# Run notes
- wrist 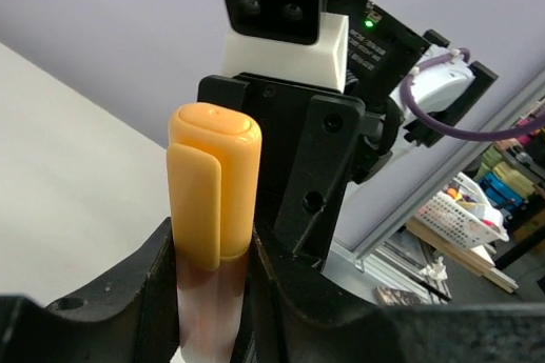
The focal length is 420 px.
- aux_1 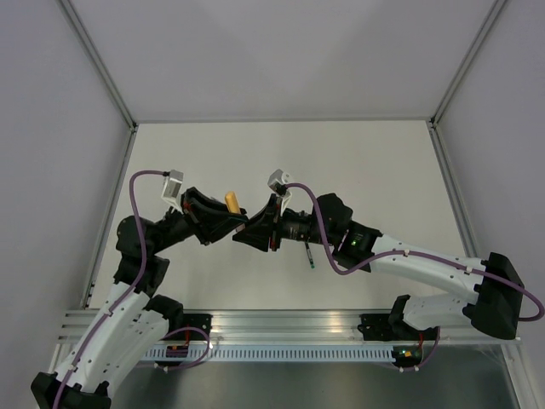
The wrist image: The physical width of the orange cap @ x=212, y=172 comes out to 0.023 meters.
